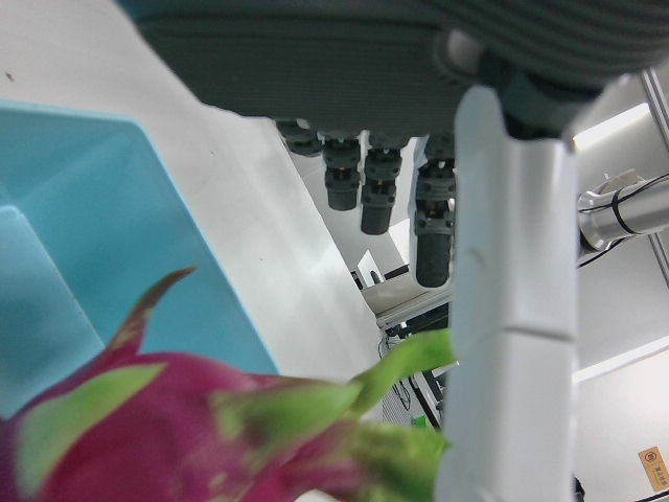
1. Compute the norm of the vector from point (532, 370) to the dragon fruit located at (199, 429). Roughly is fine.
Approximately 0.12m
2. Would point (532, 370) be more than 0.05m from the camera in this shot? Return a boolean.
True
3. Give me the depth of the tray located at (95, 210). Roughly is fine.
Approximately 0.33m
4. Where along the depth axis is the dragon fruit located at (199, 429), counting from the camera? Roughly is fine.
Approximately 0.16m
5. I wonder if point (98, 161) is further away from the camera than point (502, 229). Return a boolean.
True
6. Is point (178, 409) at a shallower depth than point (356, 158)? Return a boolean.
True
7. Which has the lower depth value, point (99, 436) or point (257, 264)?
Point (99, 436)
